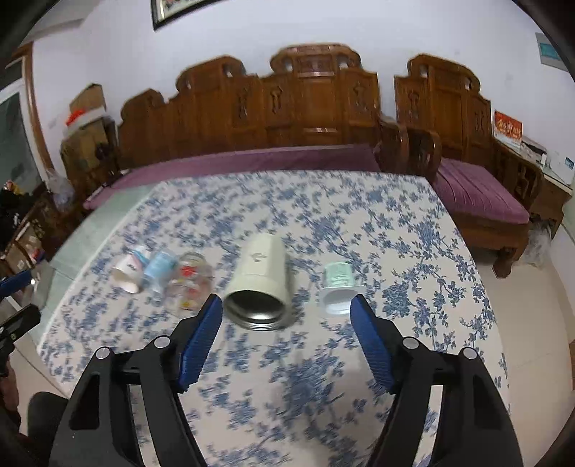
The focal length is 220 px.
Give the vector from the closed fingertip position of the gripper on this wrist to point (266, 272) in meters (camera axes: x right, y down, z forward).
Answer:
(-0.026, 0.002, 0.146)

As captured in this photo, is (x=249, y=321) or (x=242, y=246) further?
(x=242, y=246)

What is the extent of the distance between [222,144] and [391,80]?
3.739ft

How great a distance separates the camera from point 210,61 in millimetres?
1018

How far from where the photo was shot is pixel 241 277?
0.27 metres

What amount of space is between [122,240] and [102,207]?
0.47 m

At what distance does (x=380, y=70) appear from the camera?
2.948 ft

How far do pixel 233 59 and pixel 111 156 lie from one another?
1351mm

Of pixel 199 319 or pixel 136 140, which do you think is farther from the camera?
pixel 136 140

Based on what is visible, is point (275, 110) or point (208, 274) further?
point (275, 110)

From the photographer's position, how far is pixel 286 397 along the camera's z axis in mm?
223

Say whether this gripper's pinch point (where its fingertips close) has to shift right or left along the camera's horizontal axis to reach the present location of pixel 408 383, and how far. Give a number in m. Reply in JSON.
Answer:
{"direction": "right", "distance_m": 0.040}

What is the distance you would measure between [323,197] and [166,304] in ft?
1.41

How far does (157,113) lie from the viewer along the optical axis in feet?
4.20

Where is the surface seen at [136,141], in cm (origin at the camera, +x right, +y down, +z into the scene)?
(-128.2, -86.3, 142.8)

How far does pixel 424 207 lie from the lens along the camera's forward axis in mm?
477

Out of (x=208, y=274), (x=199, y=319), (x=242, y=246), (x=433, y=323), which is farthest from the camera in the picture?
(x=242, y=246)

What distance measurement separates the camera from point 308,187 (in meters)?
0.59

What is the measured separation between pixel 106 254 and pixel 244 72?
4.155ft

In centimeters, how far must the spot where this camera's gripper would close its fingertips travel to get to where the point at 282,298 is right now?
13.3

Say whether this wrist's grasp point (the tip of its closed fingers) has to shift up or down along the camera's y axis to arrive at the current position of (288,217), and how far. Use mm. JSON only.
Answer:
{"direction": "up", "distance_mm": 93}

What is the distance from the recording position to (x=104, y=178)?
137.0 centimetres

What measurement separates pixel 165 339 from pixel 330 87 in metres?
1.34

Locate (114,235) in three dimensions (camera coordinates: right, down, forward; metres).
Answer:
(-0.542, -0.023, 0.544)

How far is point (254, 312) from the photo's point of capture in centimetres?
30.5

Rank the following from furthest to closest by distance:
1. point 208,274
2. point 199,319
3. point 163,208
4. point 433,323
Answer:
1. point 163,208
2. point 208,274
3. point 433,323
4. point 199,319

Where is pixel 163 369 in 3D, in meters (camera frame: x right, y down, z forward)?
(-0.044, 0.046, 0.061)
